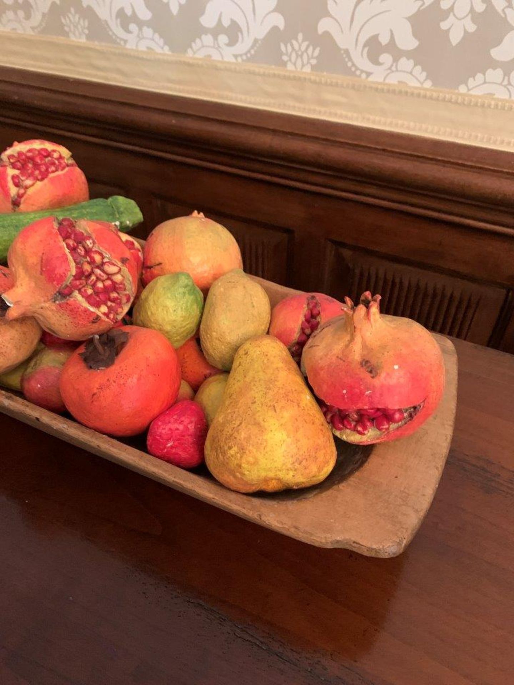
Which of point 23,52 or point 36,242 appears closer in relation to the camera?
point 36,242

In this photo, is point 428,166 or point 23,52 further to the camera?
point 23,52

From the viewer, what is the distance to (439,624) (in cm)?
38

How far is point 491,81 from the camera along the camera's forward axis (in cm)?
68

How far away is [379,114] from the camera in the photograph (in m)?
0.77

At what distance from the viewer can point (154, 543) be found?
1.40ft

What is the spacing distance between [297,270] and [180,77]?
0.41 meters

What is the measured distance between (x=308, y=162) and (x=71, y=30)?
519 mm

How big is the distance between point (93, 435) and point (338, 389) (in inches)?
7.8

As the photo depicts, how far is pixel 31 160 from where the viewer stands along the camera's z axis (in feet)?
1.87

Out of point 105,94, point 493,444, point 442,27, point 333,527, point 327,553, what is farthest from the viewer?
point 105,94

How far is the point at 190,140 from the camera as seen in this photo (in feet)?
3.03

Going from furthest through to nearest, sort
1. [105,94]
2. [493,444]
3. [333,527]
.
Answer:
1. [105,94]
2. [493,444]
3. [333,527]

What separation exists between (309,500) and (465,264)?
1.99ft

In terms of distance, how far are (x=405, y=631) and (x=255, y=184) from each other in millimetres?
770

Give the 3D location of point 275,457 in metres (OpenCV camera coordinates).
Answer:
(0.01, 0.09, 0.37)

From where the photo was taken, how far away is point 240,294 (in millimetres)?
474

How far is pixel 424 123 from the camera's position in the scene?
0.75m

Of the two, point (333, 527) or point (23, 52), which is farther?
point (23, 52)

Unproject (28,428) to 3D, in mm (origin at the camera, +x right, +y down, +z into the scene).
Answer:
(-239, 90, 526)

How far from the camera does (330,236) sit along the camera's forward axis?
0.93 metres

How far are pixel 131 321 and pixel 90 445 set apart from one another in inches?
6.2

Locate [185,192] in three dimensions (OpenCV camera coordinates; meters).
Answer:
(-0.15, -0.31, 1.03)
